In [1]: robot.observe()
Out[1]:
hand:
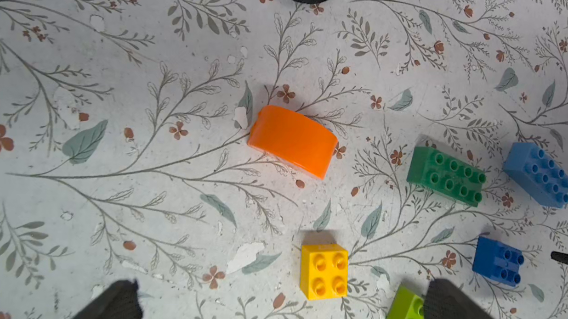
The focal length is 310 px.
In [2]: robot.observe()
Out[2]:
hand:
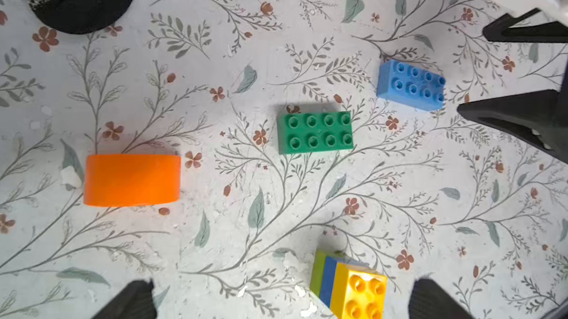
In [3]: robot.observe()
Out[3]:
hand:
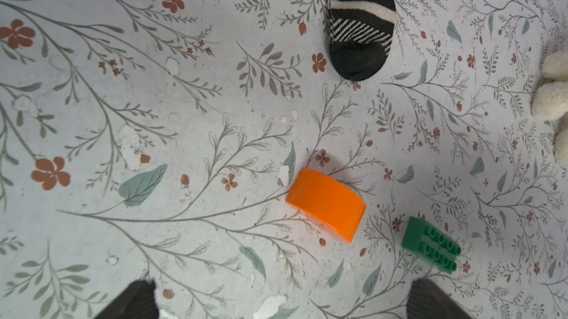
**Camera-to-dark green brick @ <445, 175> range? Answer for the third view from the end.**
That's 264 mm.

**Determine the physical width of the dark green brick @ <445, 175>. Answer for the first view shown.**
I'd put it at 33 mm.

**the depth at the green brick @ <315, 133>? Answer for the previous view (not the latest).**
Somewhere near 260 mm.

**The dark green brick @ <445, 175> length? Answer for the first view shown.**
70 mm end to end.

